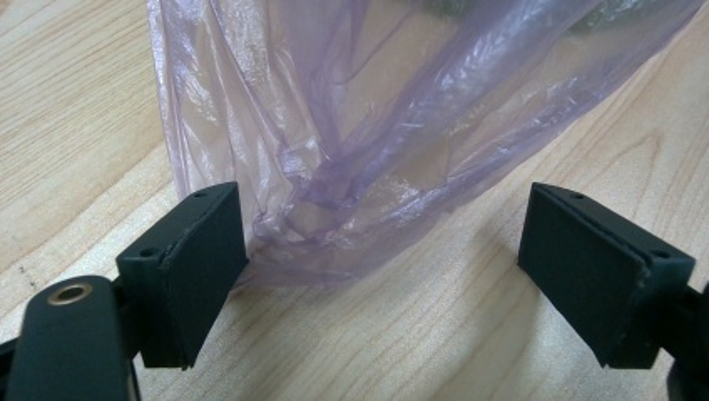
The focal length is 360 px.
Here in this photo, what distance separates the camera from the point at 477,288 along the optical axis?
0.099m

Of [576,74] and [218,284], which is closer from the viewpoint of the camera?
[218,284]

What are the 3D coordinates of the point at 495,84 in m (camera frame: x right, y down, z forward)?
(0.046, -0.038, 0.118)

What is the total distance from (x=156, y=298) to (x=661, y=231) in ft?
0.437

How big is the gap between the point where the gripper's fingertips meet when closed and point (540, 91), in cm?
6.7

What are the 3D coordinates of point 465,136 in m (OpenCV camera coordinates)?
(0.033, -0.019, 0.107)

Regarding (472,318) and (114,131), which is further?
(114,131)

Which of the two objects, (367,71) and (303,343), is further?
(367,71)

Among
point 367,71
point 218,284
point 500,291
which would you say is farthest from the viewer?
point 367,71

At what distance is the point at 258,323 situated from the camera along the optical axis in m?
0.095

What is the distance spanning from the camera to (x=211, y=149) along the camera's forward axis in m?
0.105

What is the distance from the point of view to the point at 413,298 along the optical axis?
0.322 feet

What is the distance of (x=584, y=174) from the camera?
115mm

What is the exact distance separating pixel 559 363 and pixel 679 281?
0.136 feet

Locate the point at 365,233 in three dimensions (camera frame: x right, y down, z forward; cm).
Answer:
(0.3, 0.8, 9.3)

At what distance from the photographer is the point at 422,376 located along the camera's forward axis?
0.090 meters

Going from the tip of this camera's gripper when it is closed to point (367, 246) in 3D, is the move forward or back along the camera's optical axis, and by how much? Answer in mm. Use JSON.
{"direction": "back", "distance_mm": 20}

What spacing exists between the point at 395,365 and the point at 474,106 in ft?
0.260

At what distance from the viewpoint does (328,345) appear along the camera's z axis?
0.093 meters

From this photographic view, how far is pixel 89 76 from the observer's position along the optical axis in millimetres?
133

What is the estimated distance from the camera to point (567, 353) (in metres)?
0.092

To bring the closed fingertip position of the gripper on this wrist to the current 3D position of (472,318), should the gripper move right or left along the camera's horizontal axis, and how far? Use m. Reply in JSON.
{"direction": "right", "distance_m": 0.022}

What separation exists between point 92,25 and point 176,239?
0.435ft

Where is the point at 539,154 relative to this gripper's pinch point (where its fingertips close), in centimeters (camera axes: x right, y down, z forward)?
(5.0, -2.2, 0.4)

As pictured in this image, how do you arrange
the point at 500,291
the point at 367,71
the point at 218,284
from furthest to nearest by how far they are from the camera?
the point at 367,71 > the point at 500,291 > the point at 218,284

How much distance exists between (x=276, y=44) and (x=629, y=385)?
143 mm

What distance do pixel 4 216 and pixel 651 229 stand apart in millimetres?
194
